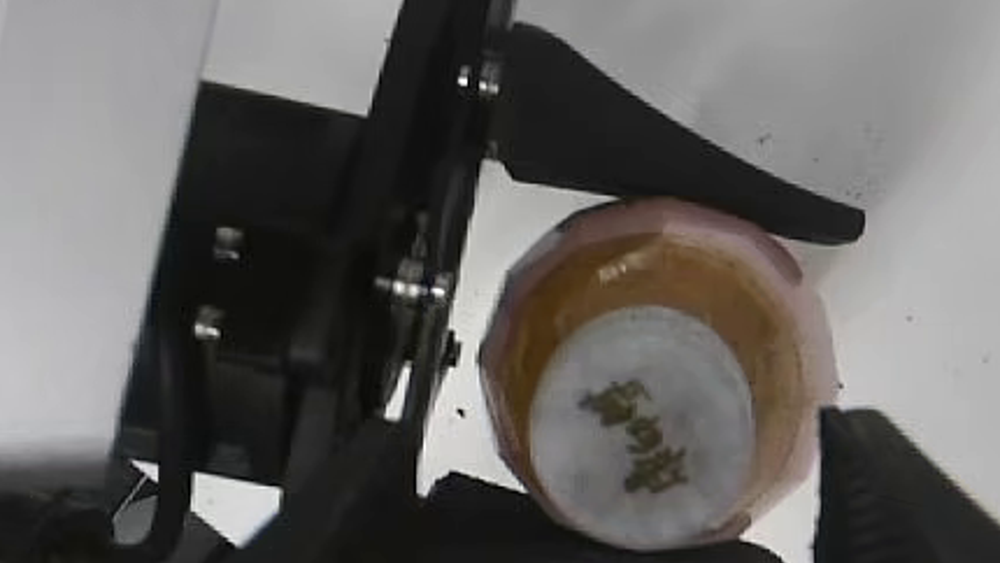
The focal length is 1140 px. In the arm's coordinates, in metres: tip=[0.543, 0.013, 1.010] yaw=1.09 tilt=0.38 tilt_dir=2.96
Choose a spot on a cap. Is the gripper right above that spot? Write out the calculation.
Cap: pixel (645, 408)
Spot straight below the gripper: (634, 465)
Gap right in the image ≈ 0.001 m
Gap up in the image ≈ 0.007 m
Image right, in the arm's axes = (cos(yaw), sin(yaw)) = (cos(1.09), sin(1.09)) = (0.462, 0.887)
Image up, in the arm's axes = (-sin(yaw), cos(yaw)) = (-0.887, 0.462)
Move = gap right · image right + gap up · image up = 0.001 · (0.462, 0.887) + 0.007 · (-0.887, 0.462) = (-0.006, 0.004) m
Goal = tip + move = (0.543, 0.013) + (-0.006, 0.004) = (0.537, 0.017) m
Length of the move = √((-0.006)² + 0.004²) = 0.007 m
Lined up (within 0.02 m)? 0.007 < 0.02, so yes
